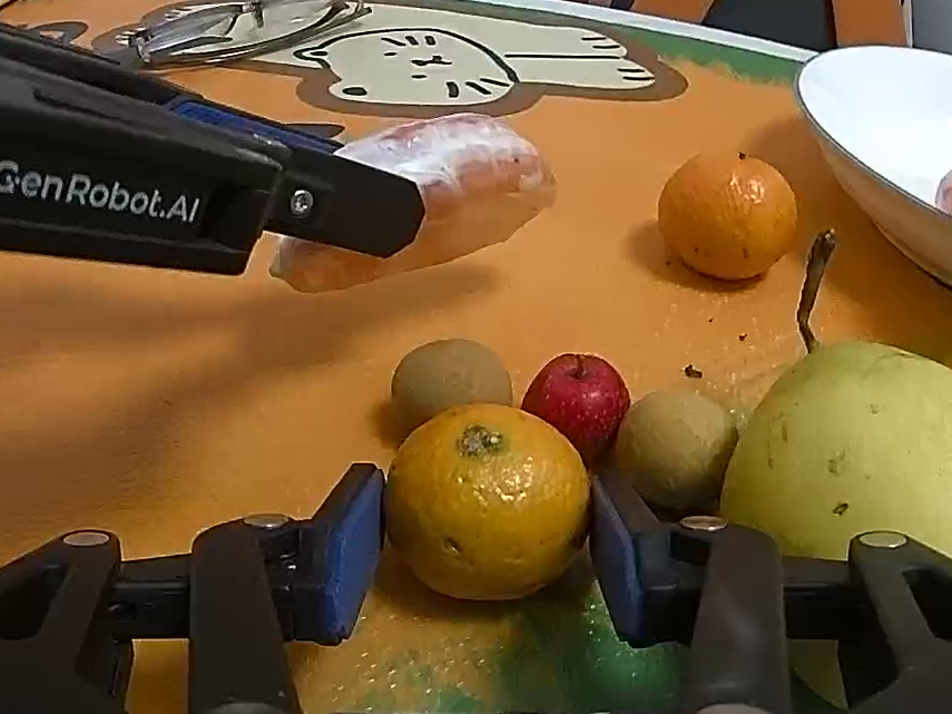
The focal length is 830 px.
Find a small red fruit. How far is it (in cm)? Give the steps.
Pixel: (576, 392)
Edge pixels: (543, 366), (617, 430)
Size in pixels = √((617 − 543)² + (430 − 366)²) = 98 px
True size ≈ 2.2 cm
Distance = focal length × true size / size in pixels = 830 × 2.2 / 98 = 18.6 cm
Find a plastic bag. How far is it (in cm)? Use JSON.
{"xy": [482, 181], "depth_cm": 20.1}
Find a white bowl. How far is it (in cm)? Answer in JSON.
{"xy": [891, 115], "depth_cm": 33.5}
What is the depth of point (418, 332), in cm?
23.1
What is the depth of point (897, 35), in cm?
63.2
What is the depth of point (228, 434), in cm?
19.6
